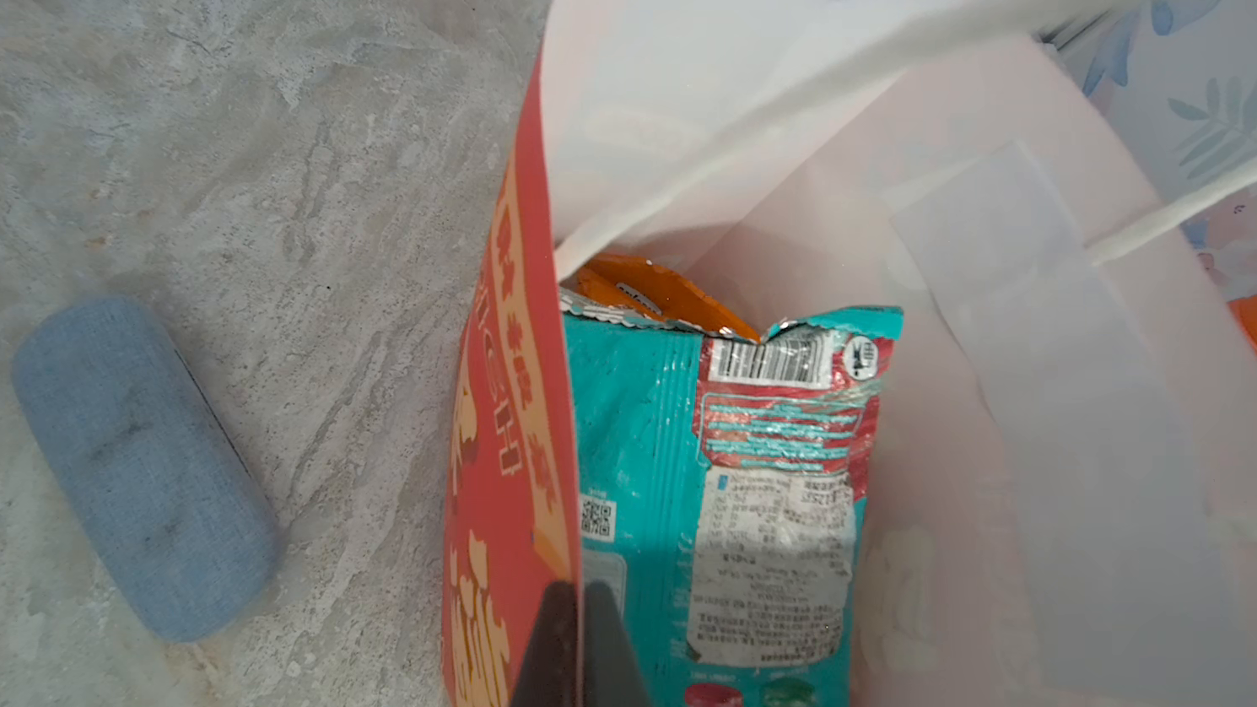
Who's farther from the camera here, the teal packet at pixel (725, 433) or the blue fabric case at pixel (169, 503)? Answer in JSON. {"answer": "blue fabric case"}
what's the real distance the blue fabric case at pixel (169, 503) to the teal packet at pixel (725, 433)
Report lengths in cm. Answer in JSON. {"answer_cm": 24.3}
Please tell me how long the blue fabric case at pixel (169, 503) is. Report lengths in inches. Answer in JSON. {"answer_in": 6.2}
